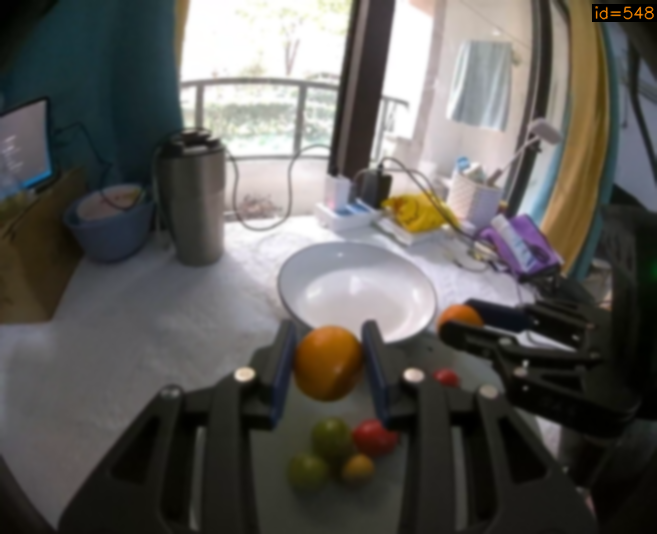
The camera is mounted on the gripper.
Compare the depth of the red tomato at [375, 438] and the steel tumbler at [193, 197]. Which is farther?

the steel tumbler

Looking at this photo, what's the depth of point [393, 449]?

~15.1 centimetres

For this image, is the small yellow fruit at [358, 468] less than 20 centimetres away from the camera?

yes

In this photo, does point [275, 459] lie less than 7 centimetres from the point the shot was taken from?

no

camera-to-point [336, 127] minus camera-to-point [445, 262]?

~10.1 centimetres

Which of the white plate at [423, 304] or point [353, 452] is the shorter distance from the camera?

point [353, 452]

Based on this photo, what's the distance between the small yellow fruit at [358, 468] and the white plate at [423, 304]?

~19.1 centimetres

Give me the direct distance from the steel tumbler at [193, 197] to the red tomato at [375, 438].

~29.3 centimetres

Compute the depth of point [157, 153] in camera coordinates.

~21.8 centimetres

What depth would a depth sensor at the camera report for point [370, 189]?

~45.5 centimetres

